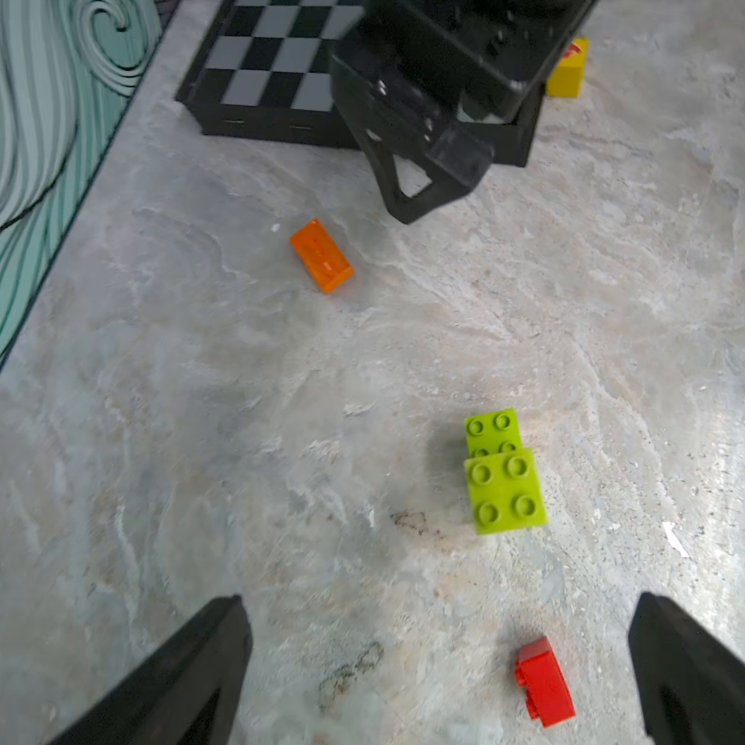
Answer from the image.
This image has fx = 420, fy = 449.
the red lego brick at (536, 671) forward distance from tips along the approach axis = 0.080 m
the small yellow block at (561, 89) forward distance from tips along the approach axis = 0.378 m
the orange brick at (329, 267) forward distance from tips along the approach axis = 0.303 m
the red lego brick at (536, 671) sideways correction = 0.057 m to the right
